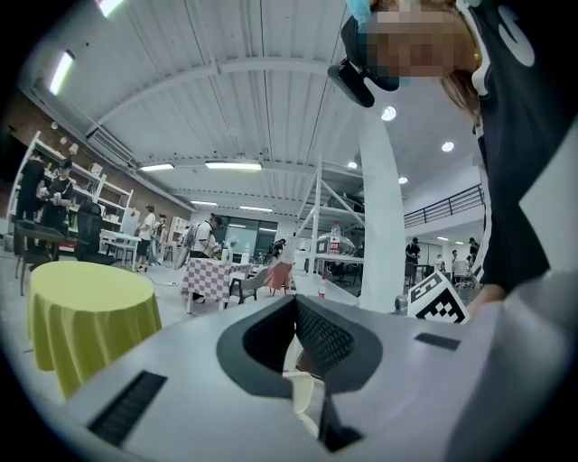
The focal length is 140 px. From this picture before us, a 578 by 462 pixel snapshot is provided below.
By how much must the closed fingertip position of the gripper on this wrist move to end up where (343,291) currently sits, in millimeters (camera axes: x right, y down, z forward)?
(646, 758, 1412)

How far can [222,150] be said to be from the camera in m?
2.516

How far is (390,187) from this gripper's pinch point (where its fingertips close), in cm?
127.2

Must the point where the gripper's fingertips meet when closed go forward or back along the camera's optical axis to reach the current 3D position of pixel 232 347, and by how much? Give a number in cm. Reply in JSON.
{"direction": "back", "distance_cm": 5.9}

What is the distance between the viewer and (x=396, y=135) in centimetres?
345.6

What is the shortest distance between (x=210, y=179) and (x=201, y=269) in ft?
10.780

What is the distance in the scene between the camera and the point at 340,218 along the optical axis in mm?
1439

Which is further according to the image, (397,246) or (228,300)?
(228,300)

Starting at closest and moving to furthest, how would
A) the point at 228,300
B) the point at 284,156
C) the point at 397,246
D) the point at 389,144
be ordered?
the point at 397,246, the point at 389,144, the point at 228,300, the point at 284,156

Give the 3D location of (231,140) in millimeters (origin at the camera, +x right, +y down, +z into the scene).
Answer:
(-1143, -1672, 2248)

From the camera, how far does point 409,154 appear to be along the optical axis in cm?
401.9

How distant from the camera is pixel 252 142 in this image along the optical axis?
2286 millimetres

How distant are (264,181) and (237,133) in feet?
5.566

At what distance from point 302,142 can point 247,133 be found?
1018 mm

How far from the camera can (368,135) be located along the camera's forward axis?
112.8 cm

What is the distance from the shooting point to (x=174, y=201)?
433.4 cm

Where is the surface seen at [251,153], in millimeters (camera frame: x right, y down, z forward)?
(-830, -1543, 2616)

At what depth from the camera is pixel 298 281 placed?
6.265 ft

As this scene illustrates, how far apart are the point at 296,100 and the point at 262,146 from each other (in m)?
1.147

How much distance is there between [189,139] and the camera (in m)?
2.133

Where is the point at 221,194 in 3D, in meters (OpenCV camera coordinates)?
(-2.511, -1.170, 4.564)

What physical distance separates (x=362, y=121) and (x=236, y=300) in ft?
10.932

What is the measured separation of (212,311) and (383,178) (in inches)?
102.90

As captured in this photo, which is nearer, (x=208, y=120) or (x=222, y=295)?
(x=222, y=295)

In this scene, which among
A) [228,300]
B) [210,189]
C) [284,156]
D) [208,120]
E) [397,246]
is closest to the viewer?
[397,246]

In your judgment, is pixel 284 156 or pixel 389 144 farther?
pixel 284 156

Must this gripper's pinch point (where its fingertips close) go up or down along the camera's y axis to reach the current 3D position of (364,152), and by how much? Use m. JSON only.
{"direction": "up", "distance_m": 0.848}
